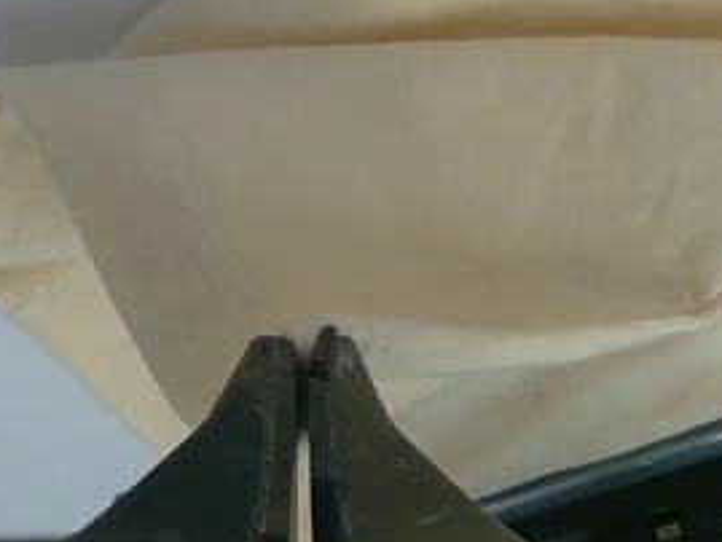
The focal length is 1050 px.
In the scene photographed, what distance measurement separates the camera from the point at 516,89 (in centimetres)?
22.2

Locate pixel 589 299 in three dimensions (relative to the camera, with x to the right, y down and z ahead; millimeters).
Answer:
(52, 6, 244)

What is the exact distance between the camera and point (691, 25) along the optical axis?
22.3 cm

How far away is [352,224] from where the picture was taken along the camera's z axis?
22.4cm

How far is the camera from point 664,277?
24.9 centimetres

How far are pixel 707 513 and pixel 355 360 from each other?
22.9 cm

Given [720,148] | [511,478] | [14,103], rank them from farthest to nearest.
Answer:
[511,478], [720,148], [14,103]

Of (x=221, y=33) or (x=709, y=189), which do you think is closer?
(x=221, y=33)

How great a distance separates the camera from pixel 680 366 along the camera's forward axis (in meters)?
0.29

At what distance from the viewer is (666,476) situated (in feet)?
1.07

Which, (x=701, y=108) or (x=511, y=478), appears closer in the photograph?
(x=701, y=108)

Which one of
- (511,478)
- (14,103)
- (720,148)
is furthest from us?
(511,478)

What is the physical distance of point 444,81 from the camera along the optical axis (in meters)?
0.22

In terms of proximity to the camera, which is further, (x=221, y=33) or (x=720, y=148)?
(x=720, y=148)

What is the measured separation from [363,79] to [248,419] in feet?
0.40

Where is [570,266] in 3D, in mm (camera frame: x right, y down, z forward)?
(47, -1, 241)

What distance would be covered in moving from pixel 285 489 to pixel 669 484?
0.865ft

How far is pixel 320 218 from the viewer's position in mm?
221

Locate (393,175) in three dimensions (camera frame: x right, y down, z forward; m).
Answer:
(0.007, -0.020, 0.224)

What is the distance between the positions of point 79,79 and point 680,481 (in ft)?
0.73

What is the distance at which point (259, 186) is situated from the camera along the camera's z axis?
0.711 ft

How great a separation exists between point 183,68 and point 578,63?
0.08m

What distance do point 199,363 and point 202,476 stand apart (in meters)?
0.12
